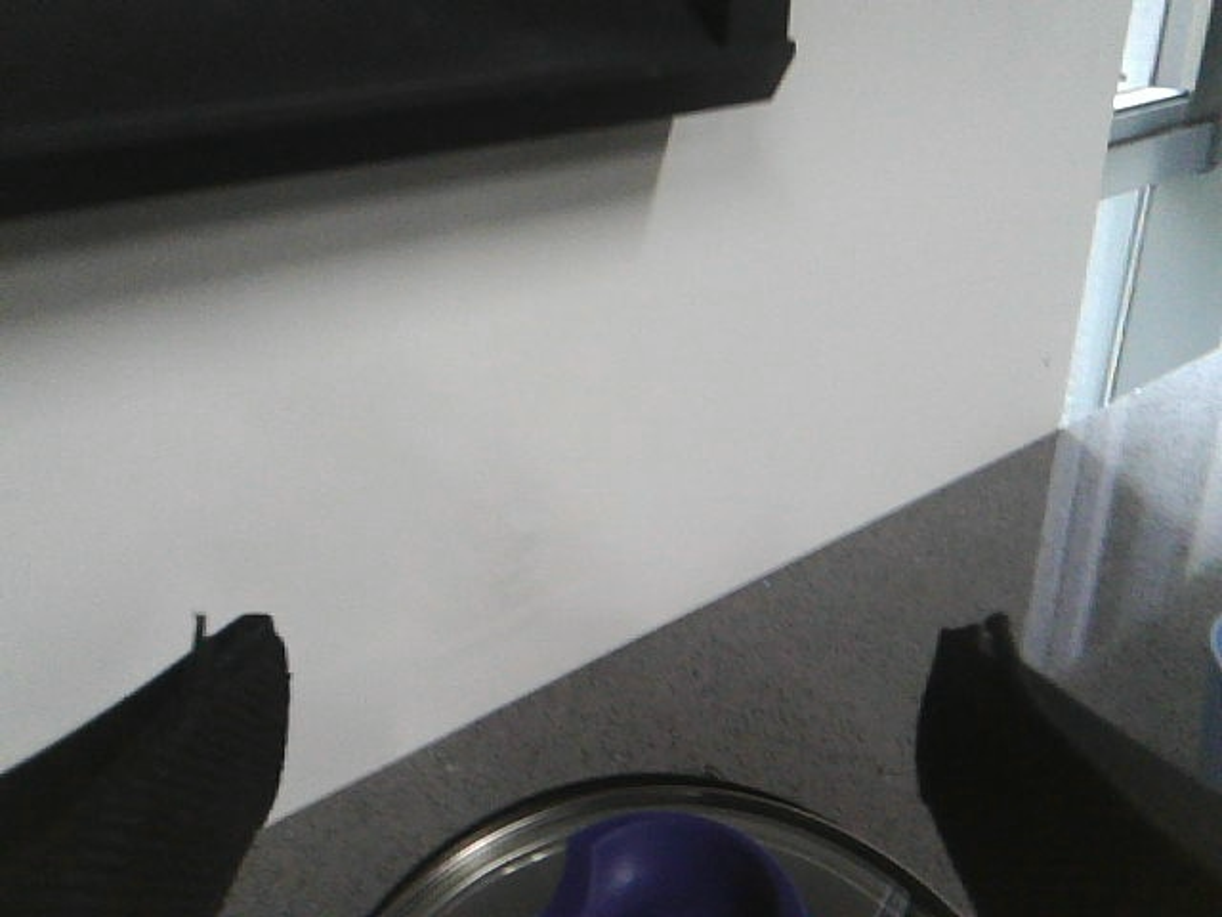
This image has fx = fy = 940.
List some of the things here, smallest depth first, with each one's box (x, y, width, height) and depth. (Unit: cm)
- metal bowl: [376, 778, 579, 139]; 25.7 cm
- black wall shelf: [0, 0, 794, 214]; 26.4 cm

